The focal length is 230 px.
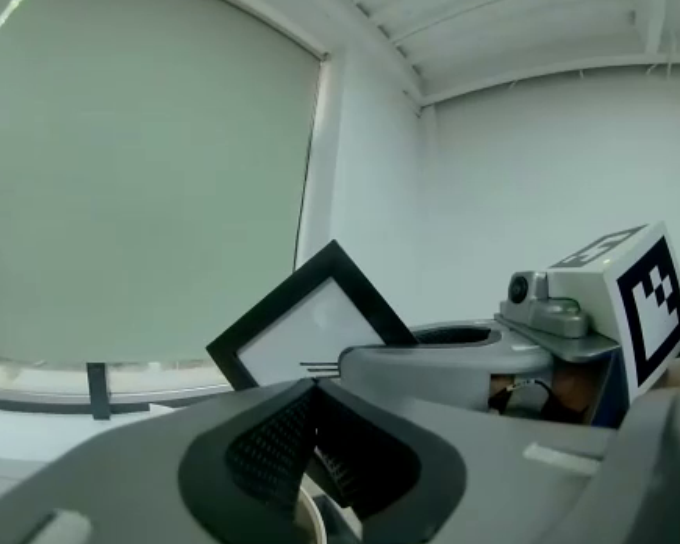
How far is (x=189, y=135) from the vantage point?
2.673ft

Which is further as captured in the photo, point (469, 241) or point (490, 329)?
point (469, 241)

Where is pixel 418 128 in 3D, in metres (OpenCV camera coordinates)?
(0.748, -1.314, 1.951)

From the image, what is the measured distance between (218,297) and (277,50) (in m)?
1.48

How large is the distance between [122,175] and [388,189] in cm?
150.8

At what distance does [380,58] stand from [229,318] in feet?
6.80

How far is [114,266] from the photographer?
0.66 metres

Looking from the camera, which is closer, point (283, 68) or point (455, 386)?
point (455, 386)

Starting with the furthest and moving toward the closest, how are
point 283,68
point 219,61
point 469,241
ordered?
point 469,241 > point 283,68 > point 219,61

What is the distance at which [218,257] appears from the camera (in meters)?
0.98

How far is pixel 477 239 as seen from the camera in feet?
5.54

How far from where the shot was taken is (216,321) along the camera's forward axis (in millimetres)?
987

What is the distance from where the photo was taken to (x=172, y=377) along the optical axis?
1.04m

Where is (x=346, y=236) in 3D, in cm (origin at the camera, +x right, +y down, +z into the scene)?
(3.6, -19.3, 128.2)

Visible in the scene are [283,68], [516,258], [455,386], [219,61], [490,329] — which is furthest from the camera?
[516,258]

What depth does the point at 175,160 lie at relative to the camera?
790 mm

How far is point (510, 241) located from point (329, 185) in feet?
4.46

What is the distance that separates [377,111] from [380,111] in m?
0.04

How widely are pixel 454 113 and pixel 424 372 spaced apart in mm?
2457

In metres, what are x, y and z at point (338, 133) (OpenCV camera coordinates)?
(0.004, -0.779, 1.212)

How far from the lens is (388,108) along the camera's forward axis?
1.57m

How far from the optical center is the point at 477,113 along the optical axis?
1666 mm
